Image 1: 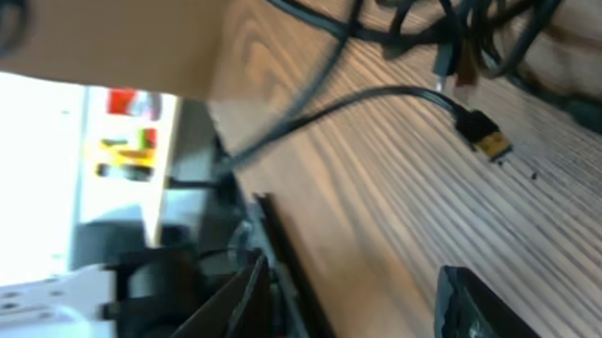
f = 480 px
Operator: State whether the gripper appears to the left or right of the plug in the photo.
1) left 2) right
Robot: 1) left
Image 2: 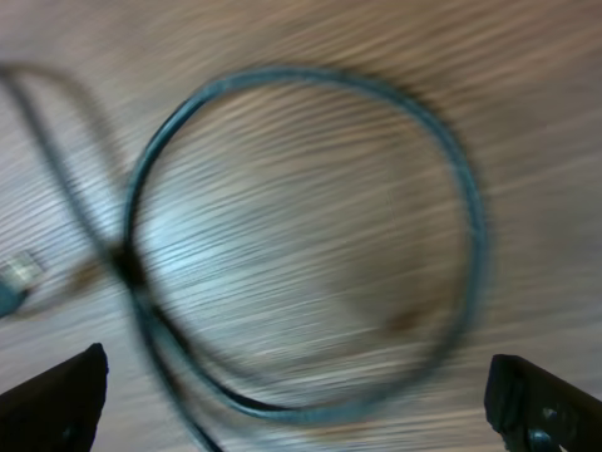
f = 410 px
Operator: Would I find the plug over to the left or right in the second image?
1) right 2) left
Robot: 2) left
